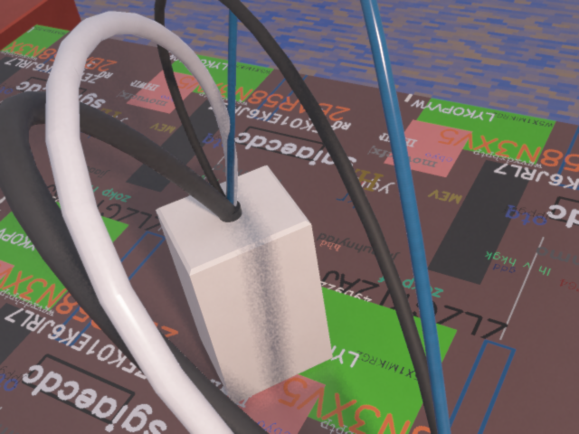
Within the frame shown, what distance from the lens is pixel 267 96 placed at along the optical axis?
0.693m

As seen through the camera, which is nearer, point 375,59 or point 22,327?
point 375,59

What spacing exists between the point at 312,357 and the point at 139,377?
0.112 m

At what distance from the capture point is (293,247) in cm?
39.5

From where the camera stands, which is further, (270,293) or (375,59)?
(270,293)

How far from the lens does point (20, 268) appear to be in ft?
1.865

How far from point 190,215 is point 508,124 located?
0.322 meters

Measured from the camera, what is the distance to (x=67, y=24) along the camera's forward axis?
1752mm

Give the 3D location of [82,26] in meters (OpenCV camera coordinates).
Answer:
(-0.047, -0.043, 0.171)

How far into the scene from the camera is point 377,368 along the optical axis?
461 mm

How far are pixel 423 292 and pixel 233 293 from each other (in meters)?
0.214

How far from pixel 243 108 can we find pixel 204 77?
0.379 metres

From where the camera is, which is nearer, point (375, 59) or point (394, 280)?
point (375, 59)

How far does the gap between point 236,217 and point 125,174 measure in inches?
10.46

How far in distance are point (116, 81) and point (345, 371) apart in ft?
1.375

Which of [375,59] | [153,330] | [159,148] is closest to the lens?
[153,330]

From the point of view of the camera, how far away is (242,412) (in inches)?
7.62

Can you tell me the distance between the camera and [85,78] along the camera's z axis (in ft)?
2.495

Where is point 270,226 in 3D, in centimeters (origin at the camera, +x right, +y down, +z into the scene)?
(-1.0, 0.5, 39.1)

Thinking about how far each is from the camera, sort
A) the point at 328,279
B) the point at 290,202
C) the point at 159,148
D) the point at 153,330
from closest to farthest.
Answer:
the point at 153,330 < the point at 159,148 < the point at 290,202 < the point at 328,279

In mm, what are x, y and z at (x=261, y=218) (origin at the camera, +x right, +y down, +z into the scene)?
(-15, 1, 396)

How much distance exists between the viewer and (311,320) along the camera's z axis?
43.8 centimetres

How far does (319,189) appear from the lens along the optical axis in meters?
0.588
